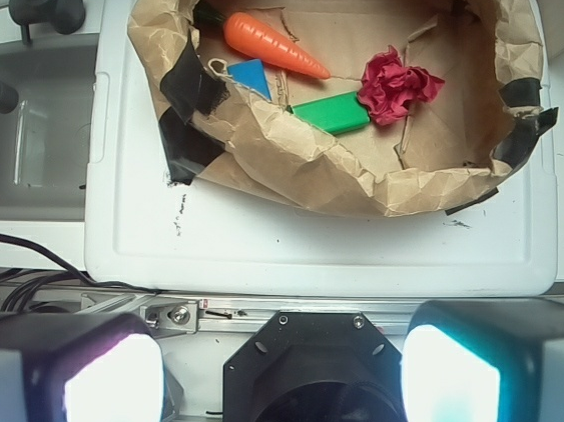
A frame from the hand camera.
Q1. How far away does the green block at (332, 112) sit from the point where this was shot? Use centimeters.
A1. around 27.8 cm

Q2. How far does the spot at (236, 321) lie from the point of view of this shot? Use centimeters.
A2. around 27.1 cm

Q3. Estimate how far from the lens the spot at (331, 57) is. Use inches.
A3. around 11.5 in

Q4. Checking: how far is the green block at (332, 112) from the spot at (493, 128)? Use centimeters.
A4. around 13.5 cm

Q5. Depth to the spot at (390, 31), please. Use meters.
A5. around 0.293 m

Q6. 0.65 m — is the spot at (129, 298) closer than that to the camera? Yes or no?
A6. yes

